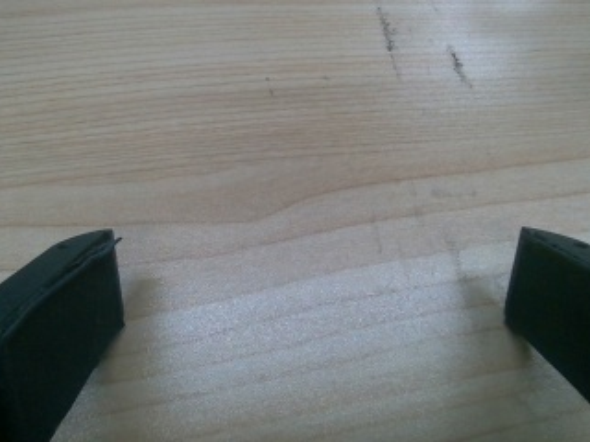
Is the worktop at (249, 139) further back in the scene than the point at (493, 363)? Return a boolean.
true

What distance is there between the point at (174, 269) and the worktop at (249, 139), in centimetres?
5 centimetres

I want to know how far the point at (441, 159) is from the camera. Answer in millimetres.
130 millimetres

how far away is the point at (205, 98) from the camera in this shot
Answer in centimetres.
13 centimetres

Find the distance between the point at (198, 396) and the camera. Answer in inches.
4 inches

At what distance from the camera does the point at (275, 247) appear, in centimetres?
11 centimetres

